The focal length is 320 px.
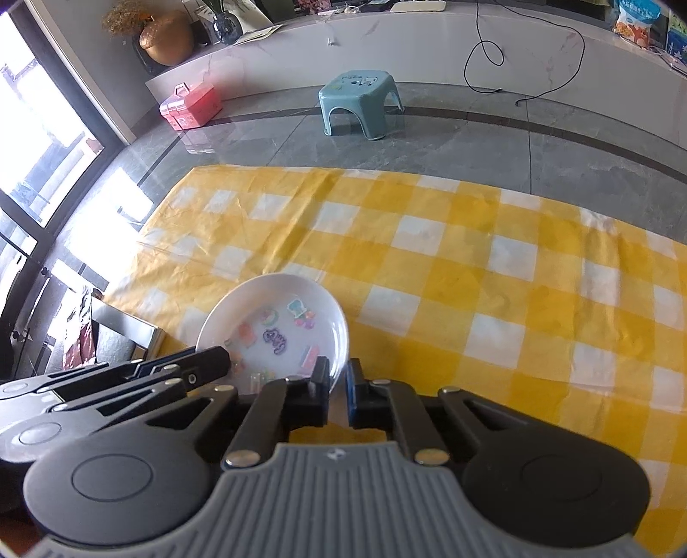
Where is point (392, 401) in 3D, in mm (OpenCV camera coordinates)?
(14, 30, 82)

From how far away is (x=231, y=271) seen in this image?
22.6 cm

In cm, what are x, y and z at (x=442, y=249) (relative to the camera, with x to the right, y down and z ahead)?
(6.3, -2.5, 18.9)

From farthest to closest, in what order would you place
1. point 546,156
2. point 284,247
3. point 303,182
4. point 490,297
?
point 546,156 → point 303,182 → point 284,247 → point 490,297

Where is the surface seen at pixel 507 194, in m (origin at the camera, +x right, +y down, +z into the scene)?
(0.119, -0.067, 0.198)

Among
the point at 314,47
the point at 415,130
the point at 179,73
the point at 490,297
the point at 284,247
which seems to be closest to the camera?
the point at 490,297

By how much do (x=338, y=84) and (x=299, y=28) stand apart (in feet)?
1.384

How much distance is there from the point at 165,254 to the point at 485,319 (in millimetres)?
262

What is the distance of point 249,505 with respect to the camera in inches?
1.67

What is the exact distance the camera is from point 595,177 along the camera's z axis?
62.9 cm

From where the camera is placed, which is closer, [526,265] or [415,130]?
[526,265]

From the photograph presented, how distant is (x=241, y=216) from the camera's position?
0.254m

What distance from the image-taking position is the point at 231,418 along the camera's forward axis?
79 millimetres

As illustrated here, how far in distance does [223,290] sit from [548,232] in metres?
0.225

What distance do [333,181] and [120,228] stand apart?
139.6 centimetres

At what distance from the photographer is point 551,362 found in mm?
139

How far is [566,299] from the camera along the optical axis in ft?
0.496

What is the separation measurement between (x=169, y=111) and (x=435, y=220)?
165.2 centimetres

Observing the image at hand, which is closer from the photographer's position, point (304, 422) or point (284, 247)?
point (304, 422)

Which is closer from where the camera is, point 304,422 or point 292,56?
point 304,422

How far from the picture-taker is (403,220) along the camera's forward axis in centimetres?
20.8

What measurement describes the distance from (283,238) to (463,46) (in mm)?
1074

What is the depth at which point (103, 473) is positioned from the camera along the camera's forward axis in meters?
0.042
